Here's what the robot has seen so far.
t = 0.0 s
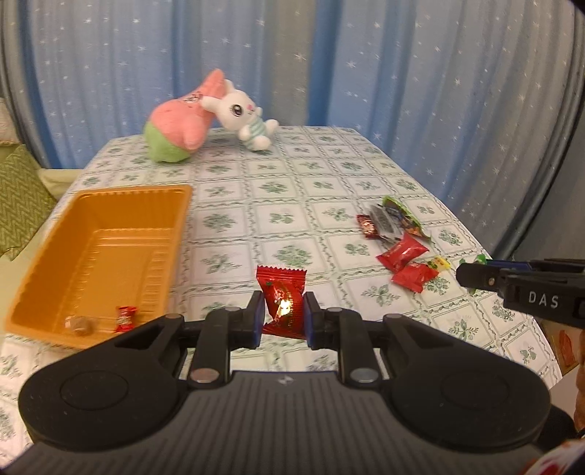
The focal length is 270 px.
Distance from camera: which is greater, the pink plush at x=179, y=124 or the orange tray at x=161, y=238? The pink plush.
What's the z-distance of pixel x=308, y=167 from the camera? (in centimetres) About 59.0 cm.
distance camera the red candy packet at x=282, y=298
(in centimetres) About 15.1 cm.
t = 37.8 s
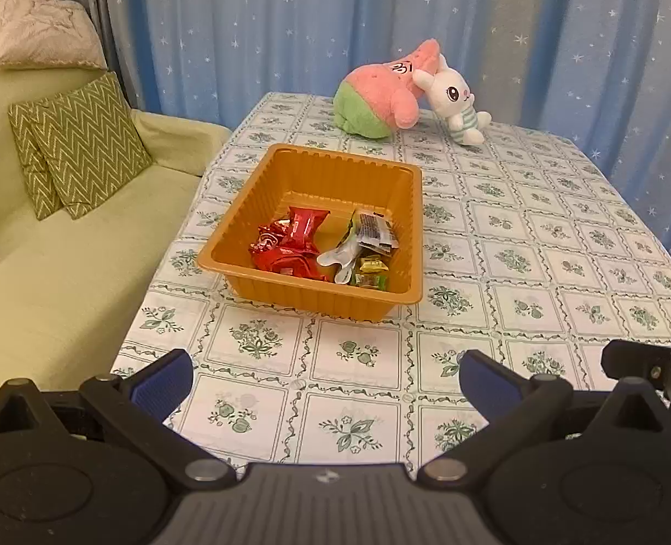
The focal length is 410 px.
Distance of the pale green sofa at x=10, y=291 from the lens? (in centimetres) About 79.0 cm.
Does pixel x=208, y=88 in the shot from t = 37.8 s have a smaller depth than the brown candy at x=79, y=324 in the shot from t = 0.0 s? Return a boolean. False
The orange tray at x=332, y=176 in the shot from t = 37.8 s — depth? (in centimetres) About 56.9 cm.
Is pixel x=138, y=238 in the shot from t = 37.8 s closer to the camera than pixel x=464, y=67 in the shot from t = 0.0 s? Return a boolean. False
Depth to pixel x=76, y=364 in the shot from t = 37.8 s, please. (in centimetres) About 76.7 cm.
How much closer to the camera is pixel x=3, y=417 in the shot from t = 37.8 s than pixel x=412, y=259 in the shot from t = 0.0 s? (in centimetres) 33.3 cm.
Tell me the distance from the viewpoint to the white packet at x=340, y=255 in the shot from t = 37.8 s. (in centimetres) About 46.1 cm.
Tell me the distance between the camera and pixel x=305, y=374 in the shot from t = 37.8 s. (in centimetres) About 37.1 cm.
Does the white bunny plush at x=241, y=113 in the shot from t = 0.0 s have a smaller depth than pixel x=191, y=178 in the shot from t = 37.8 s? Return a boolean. True
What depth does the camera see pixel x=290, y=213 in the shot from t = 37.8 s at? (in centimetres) About 50.8 cm.
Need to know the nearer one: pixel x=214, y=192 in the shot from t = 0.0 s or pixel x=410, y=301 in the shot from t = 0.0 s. Pixel x=410, y=301 in the shot from t = 0.0 s.
